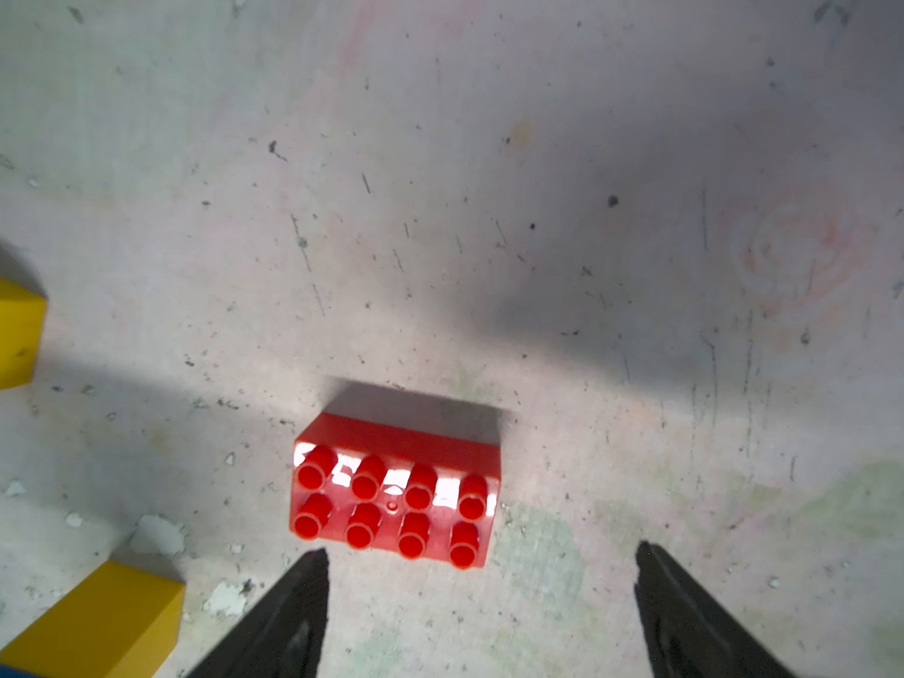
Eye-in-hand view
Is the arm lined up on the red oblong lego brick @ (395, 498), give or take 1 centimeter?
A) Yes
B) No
B
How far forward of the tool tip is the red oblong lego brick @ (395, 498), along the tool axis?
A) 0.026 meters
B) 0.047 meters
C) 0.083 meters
A
